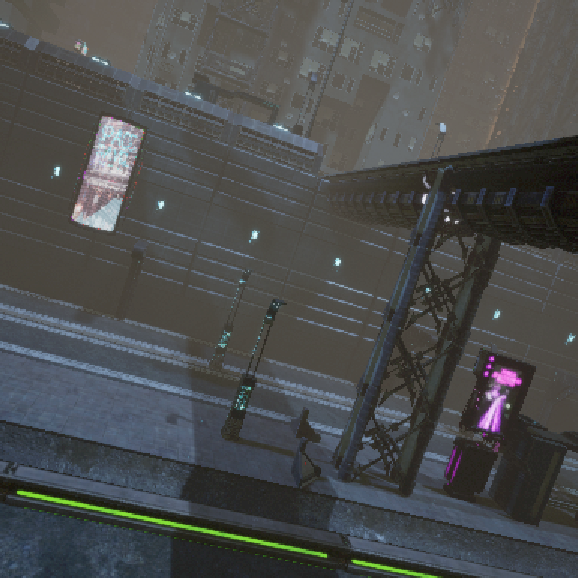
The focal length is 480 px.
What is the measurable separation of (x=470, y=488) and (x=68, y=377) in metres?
16.7

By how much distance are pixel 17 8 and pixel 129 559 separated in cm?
4647

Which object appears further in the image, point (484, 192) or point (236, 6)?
point (236, 6)

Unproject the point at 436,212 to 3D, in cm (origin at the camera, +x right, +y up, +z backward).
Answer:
(516, 278, -1740)

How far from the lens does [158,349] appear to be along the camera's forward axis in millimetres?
25517

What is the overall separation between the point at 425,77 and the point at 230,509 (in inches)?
1670

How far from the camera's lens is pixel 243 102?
1528 inches

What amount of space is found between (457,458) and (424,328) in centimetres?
1349

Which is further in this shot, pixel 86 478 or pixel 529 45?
pixel 529 45

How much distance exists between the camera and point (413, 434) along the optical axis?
775 inches

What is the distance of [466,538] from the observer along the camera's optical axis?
18.5 meters

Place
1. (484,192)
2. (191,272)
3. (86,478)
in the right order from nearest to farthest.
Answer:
1. (86,478)
2. (484,192)
3. (191,272)

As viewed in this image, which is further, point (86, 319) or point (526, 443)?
point (86, 319)

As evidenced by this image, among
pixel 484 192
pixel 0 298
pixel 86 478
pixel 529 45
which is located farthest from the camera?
pixel 529 45

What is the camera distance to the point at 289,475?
17451 mm

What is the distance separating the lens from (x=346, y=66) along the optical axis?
140 feet

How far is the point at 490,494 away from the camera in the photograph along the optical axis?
22.2 m

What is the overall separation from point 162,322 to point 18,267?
896 centimetres

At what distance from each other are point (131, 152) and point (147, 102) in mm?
3172

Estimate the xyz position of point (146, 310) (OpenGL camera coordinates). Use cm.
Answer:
(-885, -122, -2906)

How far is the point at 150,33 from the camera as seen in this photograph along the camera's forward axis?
1622 inches

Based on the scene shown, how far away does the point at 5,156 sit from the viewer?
84.0 feet

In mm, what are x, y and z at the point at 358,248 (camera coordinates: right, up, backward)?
(4307, 2702, -31173)
